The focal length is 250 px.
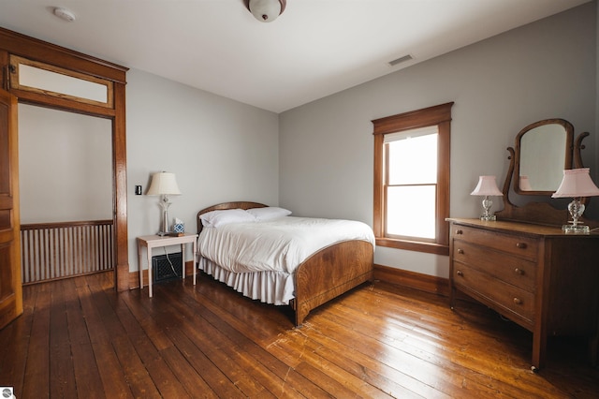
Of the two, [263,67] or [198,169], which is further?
[198,169]

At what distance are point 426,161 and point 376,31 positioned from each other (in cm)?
160

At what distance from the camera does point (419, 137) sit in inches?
125

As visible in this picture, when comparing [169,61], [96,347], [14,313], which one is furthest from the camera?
[169,61]

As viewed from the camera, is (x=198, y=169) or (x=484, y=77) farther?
(x=198, y=169)

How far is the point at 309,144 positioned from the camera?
438cm

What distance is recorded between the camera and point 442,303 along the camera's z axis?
106 inches

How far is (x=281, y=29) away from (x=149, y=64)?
5.86 ft

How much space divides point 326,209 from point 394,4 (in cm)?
274

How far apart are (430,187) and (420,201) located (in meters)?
0.21

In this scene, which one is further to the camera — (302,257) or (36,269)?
(36,269)

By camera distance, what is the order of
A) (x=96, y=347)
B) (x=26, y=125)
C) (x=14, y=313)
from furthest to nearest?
(x=26, y=125), (x=14, y=313), (x=96, y=347)

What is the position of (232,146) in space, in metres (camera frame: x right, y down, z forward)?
(-1.12, -0.88, 4.22)

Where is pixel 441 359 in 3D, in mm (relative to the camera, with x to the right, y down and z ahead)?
(1005, 1131, 1788)

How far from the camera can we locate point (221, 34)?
98.1 inches

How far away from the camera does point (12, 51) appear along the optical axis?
2.42 m

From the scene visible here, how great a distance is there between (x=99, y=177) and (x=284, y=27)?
394 centimetres

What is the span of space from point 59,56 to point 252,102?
7.95 ft

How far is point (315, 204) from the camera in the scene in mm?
4301

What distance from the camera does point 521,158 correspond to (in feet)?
7.77

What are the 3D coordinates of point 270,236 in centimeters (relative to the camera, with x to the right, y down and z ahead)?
(-29, 38, 256)

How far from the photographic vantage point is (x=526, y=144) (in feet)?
7.72

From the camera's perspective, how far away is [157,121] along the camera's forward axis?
11.1ft
